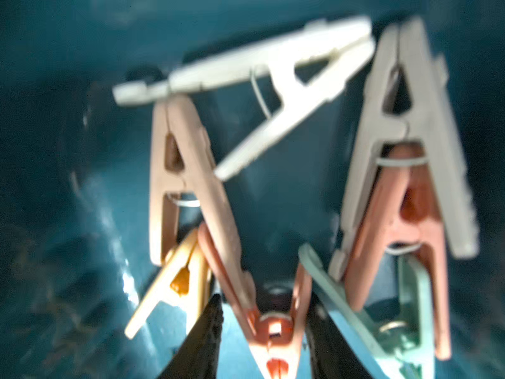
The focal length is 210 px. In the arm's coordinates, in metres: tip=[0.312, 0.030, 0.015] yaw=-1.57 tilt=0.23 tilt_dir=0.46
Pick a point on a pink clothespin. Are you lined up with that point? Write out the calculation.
Pink clothespin: pixel (273, 328)
Where the gripper would land: (259, 306)
Gap right in the picture ≈ 0.007 m
Gap up in the picture ≈ -0.005 m
Picture right, in the arm's axes = (cos(yaw), sin(yaw)) = (cos(-1.57), sin(-1.57)) = (0.001, -1.000)
Picture up, in the arm's axes = (-sin(yaw), cos(yaw)) = (1.000, 0.001)
Move = gap right × picture right + gap up × picture up = 0.007 × (0.001, -1.000) + (-0.005) × (1.000, 0.001) = (-0.005, -0.007) m
New position = tip + move = (0.312, 0.030) + (-0.005, -0.007) = (0.307, 0.023) m
Distance to move = √((-0.005)² + (-0.007)²) = 0.009 m
Lined up (within 0.02 m)? 0.009 < 0.02, so yes
